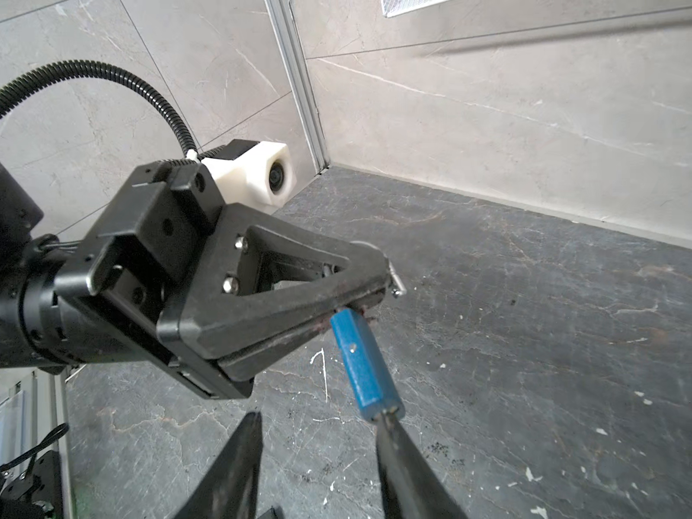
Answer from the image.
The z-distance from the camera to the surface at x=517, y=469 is 0.27 meters.
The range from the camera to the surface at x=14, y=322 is 0.11 meters.
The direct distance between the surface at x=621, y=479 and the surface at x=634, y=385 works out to 0.09 meters.
